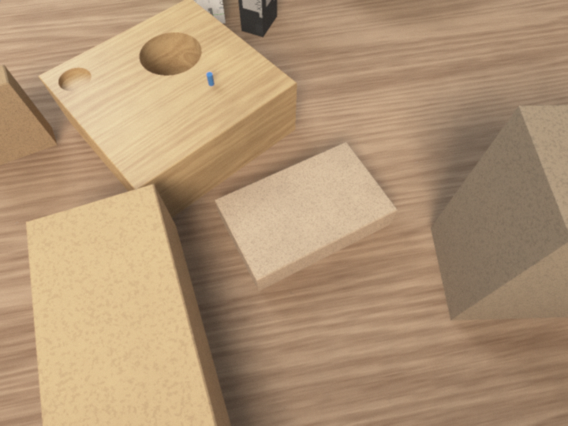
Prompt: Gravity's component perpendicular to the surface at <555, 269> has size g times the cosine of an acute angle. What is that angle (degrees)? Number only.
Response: 90

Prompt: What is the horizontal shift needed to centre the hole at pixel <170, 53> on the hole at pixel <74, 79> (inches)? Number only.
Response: 2.6

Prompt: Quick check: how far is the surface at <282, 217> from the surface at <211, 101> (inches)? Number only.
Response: 3.6

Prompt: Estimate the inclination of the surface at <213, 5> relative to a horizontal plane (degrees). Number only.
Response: 90

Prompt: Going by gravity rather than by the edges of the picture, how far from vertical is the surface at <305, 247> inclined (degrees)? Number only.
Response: 90

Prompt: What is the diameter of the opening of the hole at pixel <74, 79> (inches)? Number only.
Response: 0.9

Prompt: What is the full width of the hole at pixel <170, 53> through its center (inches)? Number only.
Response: 1.7

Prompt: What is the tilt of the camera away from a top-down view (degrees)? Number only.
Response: 28

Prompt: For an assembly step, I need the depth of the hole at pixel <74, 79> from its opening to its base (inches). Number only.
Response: 0.2

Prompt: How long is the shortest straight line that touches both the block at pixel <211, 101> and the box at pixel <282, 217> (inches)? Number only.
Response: 0.8

